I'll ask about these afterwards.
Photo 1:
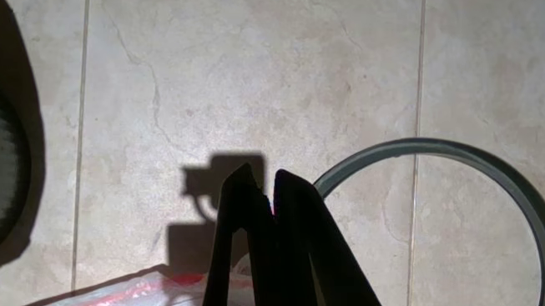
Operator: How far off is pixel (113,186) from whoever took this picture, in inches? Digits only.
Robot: 18.6
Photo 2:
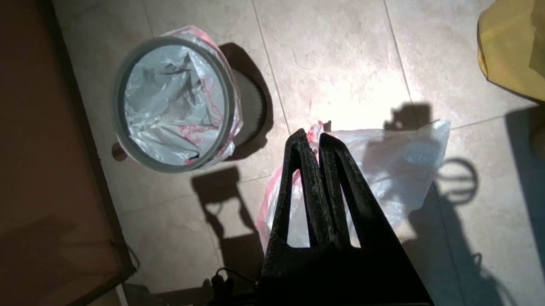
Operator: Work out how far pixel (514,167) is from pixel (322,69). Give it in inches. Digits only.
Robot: 19.2
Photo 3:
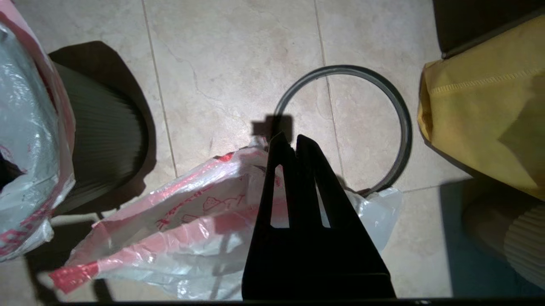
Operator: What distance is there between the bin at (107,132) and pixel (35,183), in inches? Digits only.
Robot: 5.3
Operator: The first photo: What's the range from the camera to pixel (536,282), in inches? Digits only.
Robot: 19.6
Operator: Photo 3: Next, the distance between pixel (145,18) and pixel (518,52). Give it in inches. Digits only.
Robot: 21.9
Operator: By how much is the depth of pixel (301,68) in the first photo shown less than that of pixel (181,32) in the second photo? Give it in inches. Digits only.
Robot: 6.0
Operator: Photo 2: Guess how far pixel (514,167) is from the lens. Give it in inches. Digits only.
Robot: 27.9
